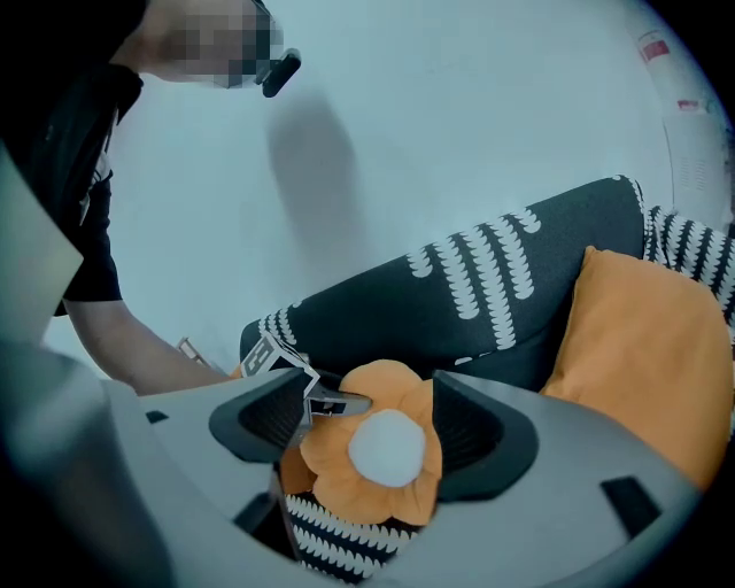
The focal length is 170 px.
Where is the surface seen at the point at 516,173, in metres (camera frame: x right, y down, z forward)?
(0.317, -0.256, 0.267)

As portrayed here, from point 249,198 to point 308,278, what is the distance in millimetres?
306

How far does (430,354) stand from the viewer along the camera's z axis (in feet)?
1.260

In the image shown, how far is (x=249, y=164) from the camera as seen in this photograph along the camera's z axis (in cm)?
36.8

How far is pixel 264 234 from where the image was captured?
0.465m

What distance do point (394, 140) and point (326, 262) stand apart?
334 mm

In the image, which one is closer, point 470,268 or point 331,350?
point 470,268

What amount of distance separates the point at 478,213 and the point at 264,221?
0.561 metres

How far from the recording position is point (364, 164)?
33.4 cm

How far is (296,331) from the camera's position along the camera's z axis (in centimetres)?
48.6

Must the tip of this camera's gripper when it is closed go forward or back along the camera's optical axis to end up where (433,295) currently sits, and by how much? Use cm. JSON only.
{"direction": "forward", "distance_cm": 25.6}

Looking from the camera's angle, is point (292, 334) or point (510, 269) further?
point (292, 334)

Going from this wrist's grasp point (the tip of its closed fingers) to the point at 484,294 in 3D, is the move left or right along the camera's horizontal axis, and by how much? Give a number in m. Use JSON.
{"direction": "right", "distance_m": 0.245}

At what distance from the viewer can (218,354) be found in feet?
2.435

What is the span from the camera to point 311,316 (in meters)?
0.470

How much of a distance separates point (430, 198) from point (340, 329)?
1.242 feet

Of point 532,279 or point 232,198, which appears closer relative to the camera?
point 532,279

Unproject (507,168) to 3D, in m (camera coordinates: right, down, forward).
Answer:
(0.294, -0.265, 0.268)

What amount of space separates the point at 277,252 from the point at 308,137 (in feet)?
1.059

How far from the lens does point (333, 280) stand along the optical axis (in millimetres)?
469

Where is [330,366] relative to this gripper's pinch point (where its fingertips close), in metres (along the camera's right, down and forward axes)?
(-0.107, 0.161, 0.357)

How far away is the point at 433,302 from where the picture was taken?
36.4 centimetres

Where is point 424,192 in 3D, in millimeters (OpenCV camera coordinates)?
(117, -215, 338)

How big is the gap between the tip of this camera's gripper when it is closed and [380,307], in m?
0.295

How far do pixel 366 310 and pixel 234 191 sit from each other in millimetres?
545
